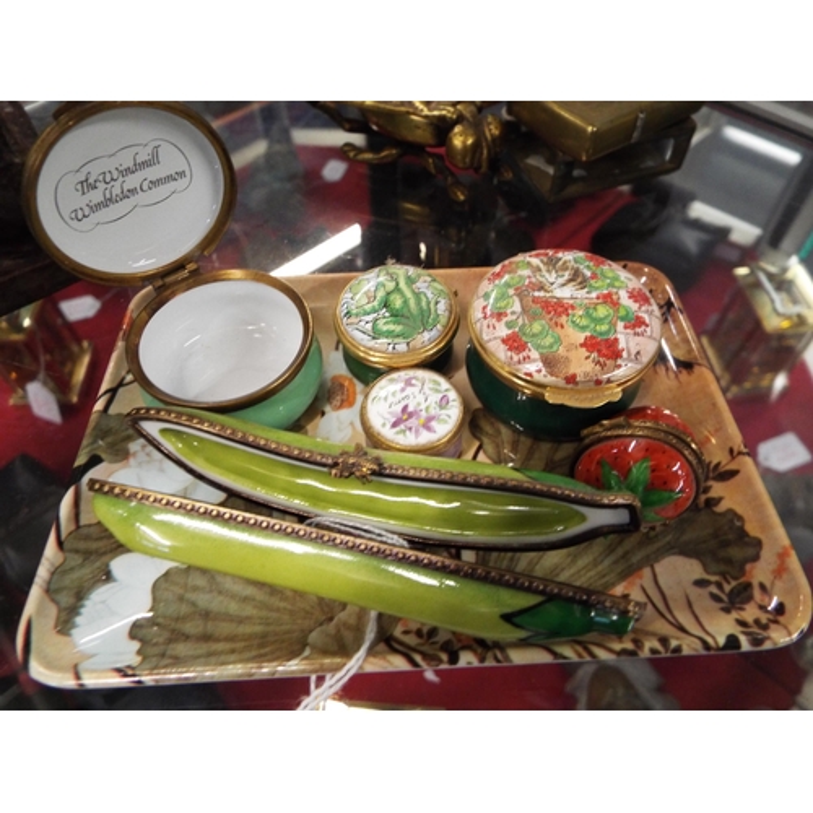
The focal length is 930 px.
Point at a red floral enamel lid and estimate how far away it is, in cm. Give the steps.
Position in the image: (565, 326)
Opposite edges: (472, 306), (659, 347)
Apparent size = √((659 − 472)² + (347 − 306)²) = 191 px
Physical size ≈ 5.1 cm
Depth = focal length × physical size ÷ apparent size = 930 × 5.1 ÷ 191 = 24.8 cm
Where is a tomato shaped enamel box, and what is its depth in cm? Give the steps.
Position in the image: (644, 460)
Opposite edges: (582, 436), (701, 483)
Apparent size = √((701 − 582)² + (483 − 436)²) = 128 px
Physical size ≈ 3.2 cm
Depth = focal length × physical size ÷ apparent size = 930 × 3.2 ÷ 128 = 23.2 cm
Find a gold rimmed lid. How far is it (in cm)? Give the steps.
Position in the image: (129, 189)
Opposite edges: (23, 197), (234, 182)
Apparent size = √((234 − 23)² + (197 − 182)²) = 212 px
Physical size ≈ 5.9 cm
Depth = focal length × physical size ÷ apparent size = 930 × 5.9 ÷ 212 = 25.9 cm
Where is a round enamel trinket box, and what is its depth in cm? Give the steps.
Position in the image: (158, 243)
Opposite edges: (67, 109), (285, 425)
Apparent size = √((285 − 67)² + (425 − 109)²) = 384 px
Physical size ≈ 10.9 cm
Depth = focal length × physical size ÷ apparent size = 930 × 10.9 ÷ 384 = 26.4 cm
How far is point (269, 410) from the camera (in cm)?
25.0
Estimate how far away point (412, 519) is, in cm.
23.2
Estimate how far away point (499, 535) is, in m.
0.23
